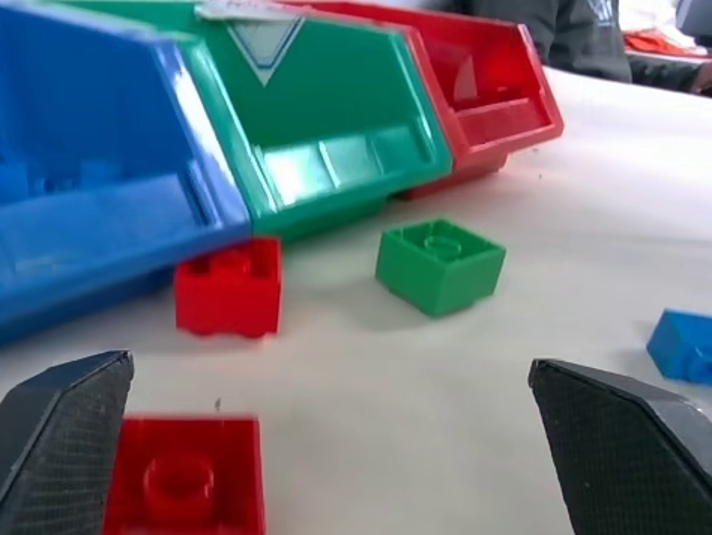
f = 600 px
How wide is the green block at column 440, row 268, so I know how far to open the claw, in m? about 0.05 m
